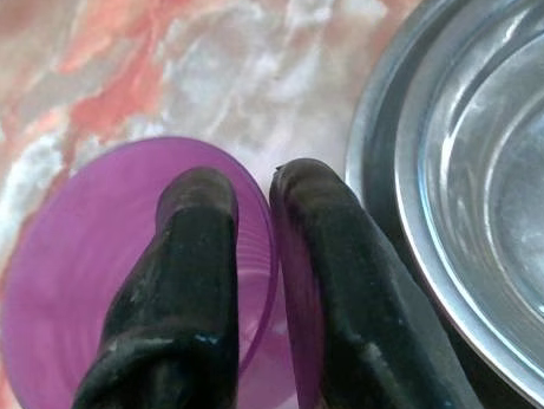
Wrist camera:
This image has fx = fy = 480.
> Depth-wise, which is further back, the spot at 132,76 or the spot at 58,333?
The spot at 132,76.
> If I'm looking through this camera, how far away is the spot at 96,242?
14.6 centimetres.
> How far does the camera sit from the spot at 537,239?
15.4 centimetres.
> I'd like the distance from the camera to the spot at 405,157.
14.9 centimetres.
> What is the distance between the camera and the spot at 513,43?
16.1 centimetres.
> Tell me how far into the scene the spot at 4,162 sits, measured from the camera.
27.8 centimetres.
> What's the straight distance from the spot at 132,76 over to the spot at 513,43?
19.8 centimetres.
